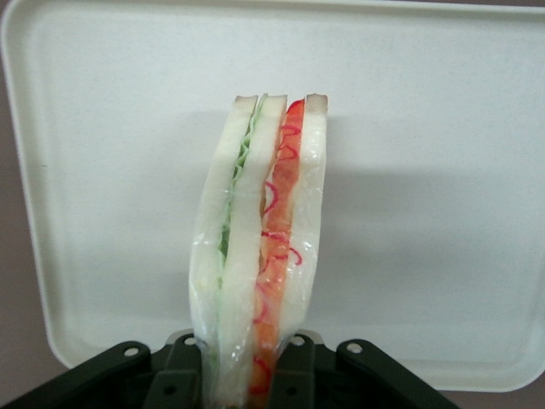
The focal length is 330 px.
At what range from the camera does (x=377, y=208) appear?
0.744 feet

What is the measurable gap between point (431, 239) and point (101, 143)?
0.769 ft

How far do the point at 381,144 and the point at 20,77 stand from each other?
0.23m

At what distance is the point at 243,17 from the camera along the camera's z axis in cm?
19.7

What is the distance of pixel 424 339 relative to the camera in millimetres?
254

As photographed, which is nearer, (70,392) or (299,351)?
(70,392)

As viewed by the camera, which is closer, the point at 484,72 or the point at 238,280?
the point at 238,280

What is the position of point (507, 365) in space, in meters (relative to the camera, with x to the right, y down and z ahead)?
(0.184, 0.123, 0.260)

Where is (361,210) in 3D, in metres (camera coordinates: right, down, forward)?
(0.060, 0.001, 0.227)

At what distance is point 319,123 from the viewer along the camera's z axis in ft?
0.44

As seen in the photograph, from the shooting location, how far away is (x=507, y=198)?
224 millimetres

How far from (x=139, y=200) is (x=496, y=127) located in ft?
0.80

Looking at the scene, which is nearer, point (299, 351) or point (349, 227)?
point (299, 351)

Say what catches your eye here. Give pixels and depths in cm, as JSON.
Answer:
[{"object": "tray", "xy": [426, 170], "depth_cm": 22.0}, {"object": "sandwich", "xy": [259, 248], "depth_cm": 11.2}]

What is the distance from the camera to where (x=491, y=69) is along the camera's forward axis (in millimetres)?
203

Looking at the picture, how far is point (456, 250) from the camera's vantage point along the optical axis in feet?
0.77

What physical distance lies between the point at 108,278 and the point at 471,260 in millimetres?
265

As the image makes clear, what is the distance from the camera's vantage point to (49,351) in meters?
0.26
